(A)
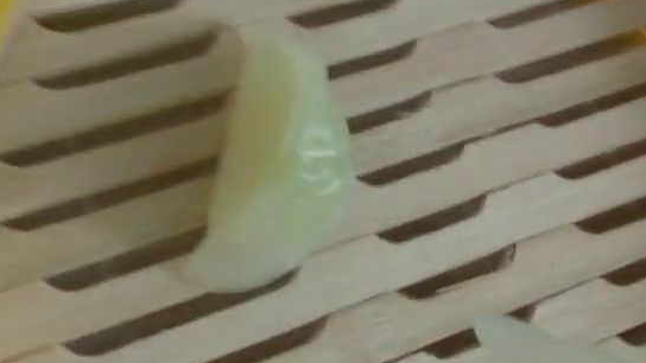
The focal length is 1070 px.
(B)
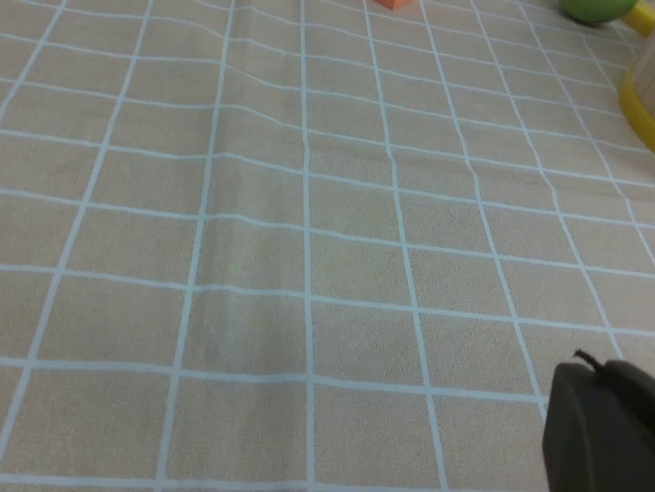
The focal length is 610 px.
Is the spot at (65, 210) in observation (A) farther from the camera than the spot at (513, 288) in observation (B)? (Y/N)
N
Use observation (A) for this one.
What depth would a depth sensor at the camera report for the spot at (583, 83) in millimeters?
274
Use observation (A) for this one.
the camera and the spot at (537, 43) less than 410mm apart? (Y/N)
Y
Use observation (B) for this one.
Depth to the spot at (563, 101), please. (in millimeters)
428
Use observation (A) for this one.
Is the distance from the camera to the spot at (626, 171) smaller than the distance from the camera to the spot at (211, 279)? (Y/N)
N
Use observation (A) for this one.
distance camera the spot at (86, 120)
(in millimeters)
225
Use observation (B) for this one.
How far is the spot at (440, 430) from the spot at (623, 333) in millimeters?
116
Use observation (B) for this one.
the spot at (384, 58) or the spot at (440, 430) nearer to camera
spot at (440, 430)
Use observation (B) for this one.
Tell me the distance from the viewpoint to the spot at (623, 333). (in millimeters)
285
